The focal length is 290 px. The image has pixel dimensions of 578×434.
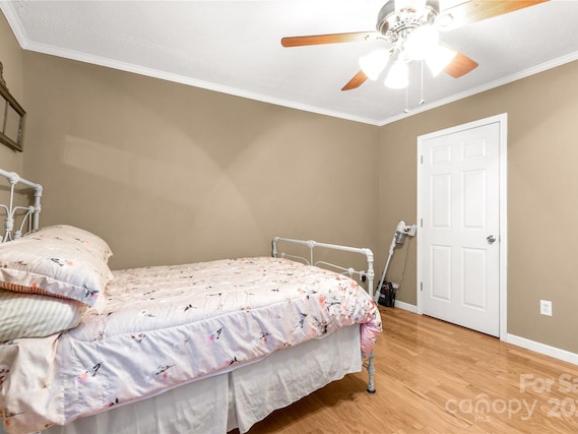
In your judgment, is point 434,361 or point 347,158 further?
point 347,158

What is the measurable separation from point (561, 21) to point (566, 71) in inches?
22.6

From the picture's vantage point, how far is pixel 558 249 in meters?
2.24

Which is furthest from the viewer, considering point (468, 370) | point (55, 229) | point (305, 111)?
point (305, 111)

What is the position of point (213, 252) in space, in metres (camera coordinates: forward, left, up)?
(2.80, 0.70, -0.34)

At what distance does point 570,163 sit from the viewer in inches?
85.5

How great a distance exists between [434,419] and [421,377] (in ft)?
1.40

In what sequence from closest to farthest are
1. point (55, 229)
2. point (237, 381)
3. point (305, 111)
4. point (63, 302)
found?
point (63, 302)
point (237, 381)
point (55, 229)
point (305, 111)

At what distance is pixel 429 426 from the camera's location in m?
1.55

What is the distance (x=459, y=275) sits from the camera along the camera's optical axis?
293cm

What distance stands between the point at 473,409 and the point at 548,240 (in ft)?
4.97

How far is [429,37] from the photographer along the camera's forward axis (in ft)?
4.31

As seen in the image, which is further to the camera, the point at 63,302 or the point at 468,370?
the point at 468,370

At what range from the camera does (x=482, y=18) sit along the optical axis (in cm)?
128

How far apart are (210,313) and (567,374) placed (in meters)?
2.51

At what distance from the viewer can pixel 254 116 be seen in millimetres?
2976

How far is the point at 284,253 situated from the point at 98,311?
210cm

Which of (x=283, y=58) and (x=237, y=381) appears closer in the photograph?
(x=237, y=381)

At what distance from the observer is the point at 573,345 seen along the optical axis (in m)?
2.15

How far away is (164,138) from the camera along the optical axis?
102 inches

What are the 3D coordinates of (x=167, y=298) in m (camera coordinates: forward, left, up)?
(1.44, 0.58, -0.39)

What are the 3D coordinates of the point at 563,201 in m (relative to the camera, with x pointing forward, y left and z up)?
(2.21, -2.14, 0.12)

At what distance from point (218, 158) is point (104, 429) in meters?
2.15
